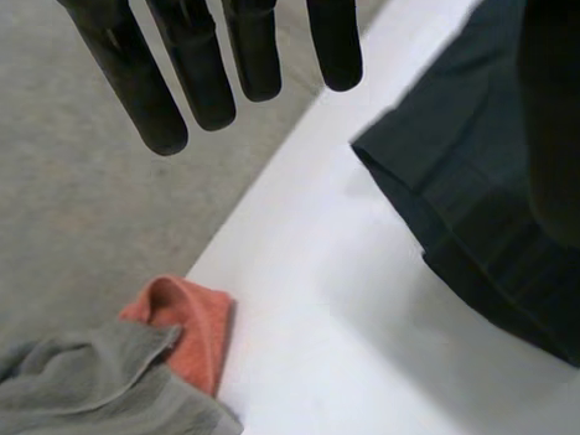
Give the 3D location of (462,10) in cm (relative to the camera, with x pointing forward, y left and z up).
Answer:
(41.4, -15.3, 18.3)

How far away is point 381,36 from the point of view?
1.847ft

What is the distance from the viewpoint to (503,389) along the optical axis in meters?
0.184

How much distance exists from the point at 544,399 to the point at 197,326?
0.278 metres

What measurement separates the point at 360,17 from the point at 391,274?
0.461 metres

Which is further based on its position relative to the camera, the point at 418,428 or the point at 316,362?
the point at 316,362

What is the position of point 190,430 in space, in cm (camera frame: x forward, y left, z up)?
(31.7, 6.3, -13.6)

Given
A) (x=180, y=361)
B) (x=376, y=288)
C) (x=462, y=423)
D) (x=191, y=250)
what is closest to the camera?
(x=462, y=423)

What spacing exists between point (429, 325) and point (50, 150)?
0.483m

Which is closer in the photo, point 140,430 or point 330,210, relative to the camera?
point 140,430

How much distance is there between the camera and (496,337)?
0.201 meters

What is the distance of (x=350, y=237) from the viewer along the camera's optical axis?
34.4 centimetres

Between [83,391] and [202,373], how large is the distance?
0.364 feet

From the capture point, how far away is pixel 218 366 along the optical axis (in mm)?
375

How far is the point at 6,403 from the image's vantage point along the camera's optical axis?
0.408 meters

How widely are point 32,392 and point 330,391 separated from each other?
10.80 inches

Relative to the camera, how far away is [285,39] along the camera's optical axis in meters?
0.610

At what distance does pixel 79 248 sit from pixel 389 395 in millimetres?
468

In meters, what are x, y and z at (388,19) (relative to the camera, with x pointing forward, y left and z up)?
(0.582, -0.121, 0.243)

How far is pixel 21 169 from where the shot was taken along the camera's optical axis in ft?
1.824

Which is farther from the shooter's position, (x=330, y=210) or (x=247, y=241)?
(x=247, y=241)

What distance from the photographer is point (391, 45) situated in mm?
514

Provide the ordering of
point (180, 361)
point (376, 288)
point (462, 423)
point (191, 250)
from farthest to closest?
1. point (191, 250)
2. point (180, 361)
3. point (376, 288)
4. point (462, 423)
